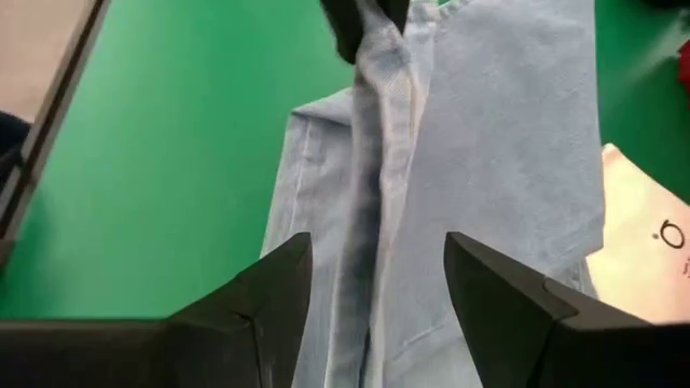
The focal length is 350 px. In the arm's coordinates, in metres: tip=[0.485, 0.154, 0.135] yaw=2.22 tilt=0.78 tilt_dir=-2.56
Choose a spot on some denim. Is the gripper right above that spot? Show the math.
Denim: at (485, 140)
Spot straight below the gripper: (348, 302)
Offset right in the picture: about 0.104 m
Offset up in the picture: about 0.118 m
Picture right, in the arm's axes = (cos(yaw), sin(yaw)) = (cos(2.22), sin(2.22)) = (-0.605, 0.797)
Picture up, in the arm's axes = (-sin(yaw), cos(yaw)) = (-0.797, -0.605)
Move = offset right * picture right + offset up * picture up = 0.104 * (-0.605, 0.797) + 0.118 * (-0.797, -0.605) = (-0.157, 0.011) m
Target = tip + move = (0.485, 0.154) + (-0.157, 0.011) = (0.328, 0.165) m
Distance to move = sqrt((-0.157)^2 + 0.011^2) = 0.157 m
Lined up (within 0.02 m)? 0.157 >= 0.02, so no
